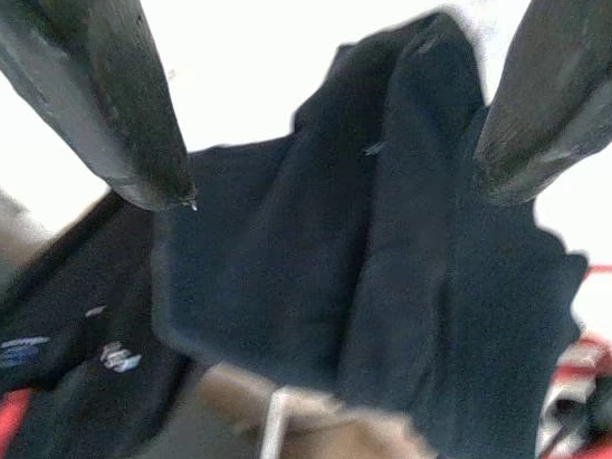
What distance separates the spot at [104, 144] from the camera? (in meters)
0.067 meters.
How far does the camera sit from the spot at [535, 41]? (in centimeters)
7.3 centimeters.
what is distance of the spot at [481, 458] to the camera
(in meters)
0.145 meters.
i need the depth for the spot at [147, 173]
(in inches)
3.1 inches.
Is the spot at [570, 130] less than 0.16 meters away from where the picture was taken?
Yes.
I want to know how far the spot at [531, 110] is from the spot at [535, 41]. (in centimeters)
1.1 centimeters.
